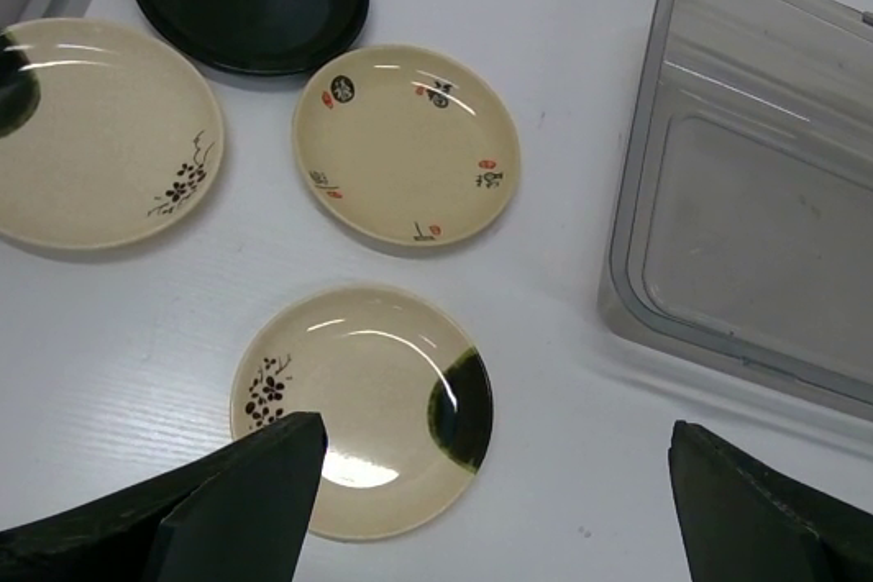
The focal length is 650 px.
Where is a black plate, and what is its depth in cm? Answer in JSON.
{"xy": [243, 17], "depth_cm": 42.8}
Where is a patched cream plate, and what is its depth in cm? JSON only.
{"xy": [109, 123], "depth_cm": 38.8}
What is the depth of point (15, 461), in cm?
33.7
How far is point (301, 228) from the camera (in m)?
0.41
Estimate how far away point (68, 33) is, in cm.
38.7
